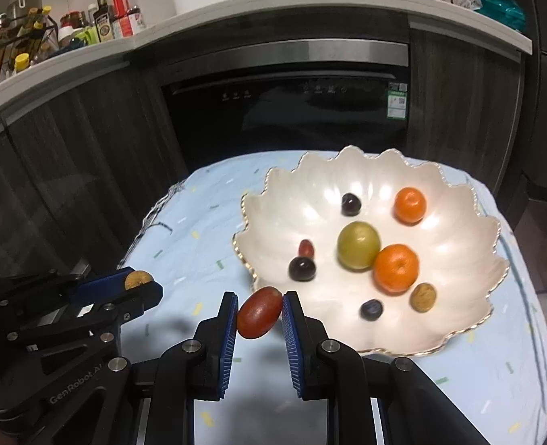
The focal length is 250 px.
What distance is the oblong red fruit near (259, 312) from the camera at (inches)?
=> 4.3 in
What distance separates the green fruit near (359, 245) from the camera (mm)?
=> 230 mm
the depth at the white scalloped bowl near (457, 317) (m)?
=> 0.154 m
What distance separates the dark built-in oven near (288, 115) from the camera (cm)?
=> 53.0 cm
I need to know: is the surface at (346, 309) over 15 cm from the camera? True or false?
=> True
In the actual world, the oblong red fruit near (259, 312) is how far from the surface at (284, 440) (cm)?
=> 13.0 cm
